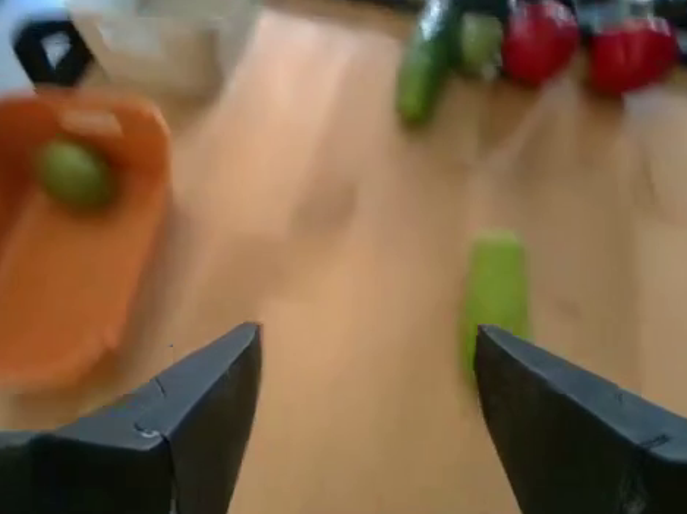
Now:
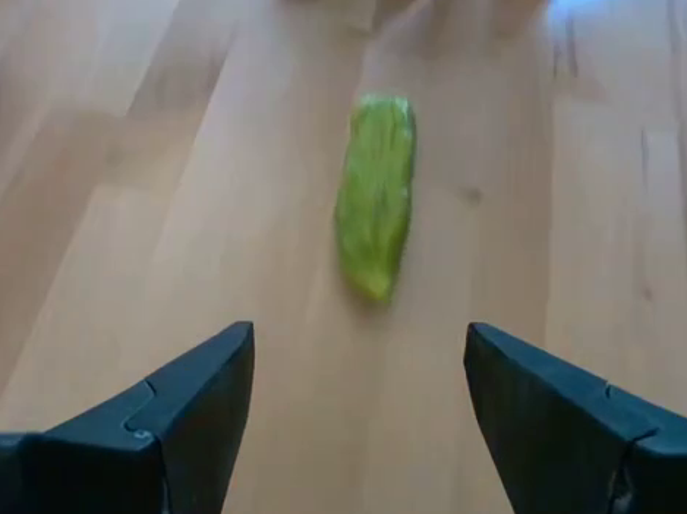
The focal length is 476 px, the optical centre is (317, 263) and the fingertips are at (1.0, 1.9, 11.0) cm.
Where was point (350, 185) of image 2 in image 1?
[473, 304]
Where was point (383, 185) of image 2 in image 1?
[501, 303]
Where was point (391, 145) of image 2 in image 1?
[505, 272]
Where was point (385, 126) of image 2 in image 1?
[501, 258]
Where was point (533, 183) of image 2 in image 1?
[623, 297]
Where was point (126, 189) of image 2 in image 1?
[288, 299]
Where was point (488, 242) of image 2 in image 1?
[584, 347]
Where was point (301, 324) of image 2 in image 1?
[430, 413]
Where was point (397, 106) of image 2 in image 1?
[509, 242]
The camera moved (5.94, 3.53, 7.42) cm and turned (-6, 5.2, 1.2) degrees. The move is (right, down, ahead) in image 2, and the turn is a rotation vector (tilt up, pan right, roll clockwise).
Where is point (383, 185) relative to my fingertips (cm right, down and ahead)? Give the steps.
Match in image 1: (501, 303)
Lens distortion: small
Corrected for the turn = (501, 303) rotated by (6, -5.2, -1.2) degrees = (453, 249)
Parallax in x = 453 - 383 = 70 px
Pixels from centre = 453 - 317 = 136 px
Depth = (focal length * move right - pixels from centre * move ahead) / parallax = (476 * 5.94 - 136 * 7.42) / 70 = (2827.44 - 1009.12) / 70 = 1818.32 / 70 = 26.0 cm
Right of the camera = (x - centre x) * depth / focal length = (383 - 317) * 26.0 / 476 = 3.6 cm
Down from the camera = (y - centre y) * depth / focal length = (185 - 263) * 26.0 / 476 = -4.3 cm
Offset = (right, down, depth) - fingertips = (3.6, -4.3, 26.0) - (1.0, 1.9, 11.0) = (2.6, -6.2, 15.0) cm
Between the fingers? no
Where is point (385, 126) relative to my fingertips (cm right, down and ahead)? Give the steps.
Match in image 1: (501, 258)
Lens distortion: small
Corrected for the turn = (501, 258) rotated by (6, -5.2, -1.2) degrees = (453, 205)
Parallax in y = 205 - 126 = 79 px
Pixels from centre = 205 - 263 = -58 px
Depth = (focal length * move down - pixels from centre * move ahead) / parallax = (476 * 3.53 - (-58) * 7.42) / 79 = (1680.28 - (-430.36)) / 79 = 2110.64 / 79 = 26.7 cm
Right of the camera = (x - centre x) * depth / focal length = (385 - 317) * 26.7 / 476 = 3.8 cm
Down from the camera = (y - centre y) * depth / focal length = (126 - 263) * 26.7 / 476 = -7.7 cm
Offset = (right, down, depth) - fingertips = (3.8, -7.7, 26.7) - (1.0, 1.9, 11.0) = (2.8, -9.6, 15.7) cm
Between the fingers? no
